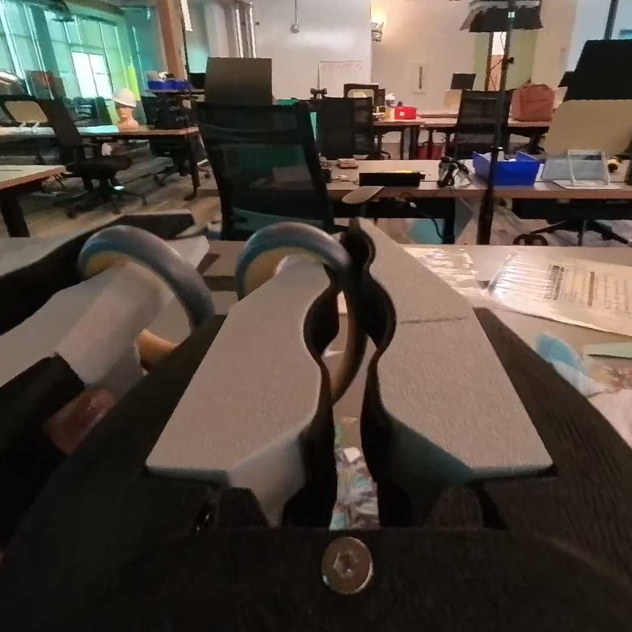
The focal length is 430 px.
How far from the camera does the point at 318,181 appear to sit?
129.9 centimetres

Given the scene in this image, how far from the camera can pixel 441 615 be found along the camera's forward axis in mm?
49

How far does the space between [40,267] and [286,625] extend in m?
0.128

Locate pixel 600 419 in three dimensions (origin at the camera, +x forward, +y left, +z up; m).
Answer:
(0.070, -0.048, -0.016)

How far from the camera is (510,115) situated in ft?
12.416

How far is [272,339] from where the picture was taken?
9.0 centimetres

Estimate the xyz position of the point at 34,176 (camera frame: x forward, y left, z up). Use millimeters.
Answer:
(2390, 1509, 787)

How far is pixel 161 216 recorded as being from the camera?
0.518ft

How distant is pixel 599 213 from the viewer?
165.2cm

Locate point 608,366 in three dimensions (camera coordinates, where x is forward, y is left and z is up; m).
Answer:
(0.380, -0.271, -0.043)

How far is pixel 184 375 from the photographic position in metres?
0.084

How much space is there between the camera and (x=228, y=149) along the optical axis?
54.70 inches

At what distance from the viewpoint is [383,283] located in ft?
0.339

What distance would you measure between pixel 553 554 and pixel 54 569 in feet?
0.201
